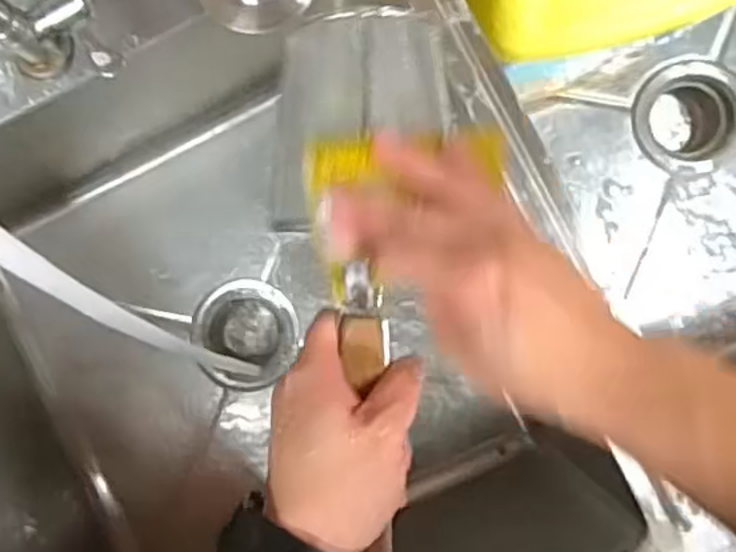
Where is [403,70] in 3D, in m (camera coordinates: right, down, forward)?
(0.019, -0.119, 0.441)

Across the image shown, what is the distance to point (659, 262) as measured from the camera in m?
0.804

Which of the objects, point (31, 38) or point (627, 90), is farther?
point (627, 90)

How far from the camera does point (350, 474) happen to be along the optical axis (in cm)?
36.4

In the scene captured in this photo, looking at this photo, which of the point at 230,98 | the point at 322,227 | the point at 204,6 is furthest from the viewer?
the point at 230,98

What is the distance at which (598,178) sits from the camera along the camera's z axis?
2.631 ft

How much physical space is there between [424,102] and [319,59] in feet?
0.225

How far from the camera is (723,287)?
809 millimetres

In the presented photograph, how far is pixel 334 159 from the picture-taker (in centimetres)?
40.8

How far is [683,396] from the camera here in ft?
1.157

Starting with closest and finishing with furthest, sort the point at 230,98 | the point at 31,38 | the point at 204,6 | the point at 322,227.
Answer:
1. the point at 322,227
2. the point at 31,38
3. the point at 204,6
4. the point at 230,98

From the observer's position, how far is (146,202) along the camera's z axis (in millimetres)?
791

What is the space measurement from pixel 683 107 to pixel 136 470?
27.22 inches

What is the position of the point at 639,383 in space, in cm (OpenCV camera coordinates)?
(11.4, 4.6, 35.5)

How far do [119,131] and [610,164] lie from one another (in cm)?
49.7

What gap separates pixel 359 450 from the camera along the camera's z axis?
0.367 metres

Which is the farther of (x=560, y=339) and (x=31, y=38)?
(x=31, y=38)

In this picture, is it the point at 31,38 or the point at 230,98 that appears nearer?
the point at 31,38

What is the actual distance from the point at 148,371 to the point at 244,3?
45.6 centimetres

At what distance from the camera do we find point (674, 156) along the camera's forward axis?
2.680 ft

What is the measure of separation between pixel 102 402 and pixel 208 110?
1.073 feet

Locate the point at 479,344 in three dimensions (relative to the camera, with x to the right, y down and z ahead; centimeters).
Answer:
(4.9, 3.1, 36.6)

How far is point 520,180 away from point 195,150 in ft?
1.286
